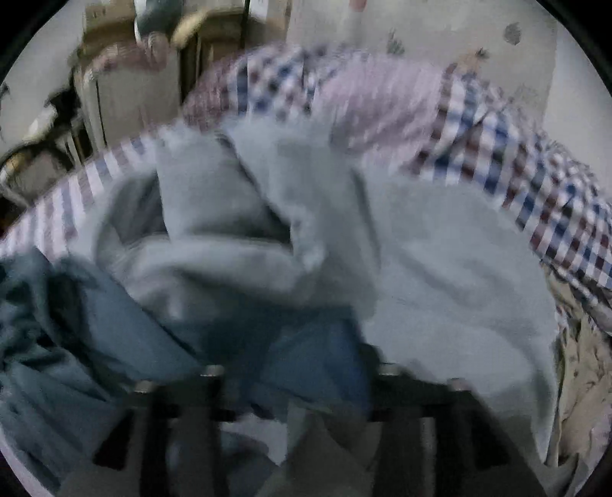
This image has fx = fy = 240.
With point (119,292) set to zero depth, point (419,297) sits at 0.068 m.
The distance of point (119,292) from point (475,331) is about 0.277 m.
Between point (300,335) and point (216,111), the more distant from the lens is point (216,111).
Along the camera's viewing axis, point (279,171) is 0.187 m out.
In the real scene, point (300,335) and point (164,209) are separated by 0.149 m, point to point.
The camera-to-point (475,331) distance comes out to 0.156 m.
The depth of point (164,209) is 0.167 m.
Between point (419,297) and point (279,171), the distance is 0.164 m.
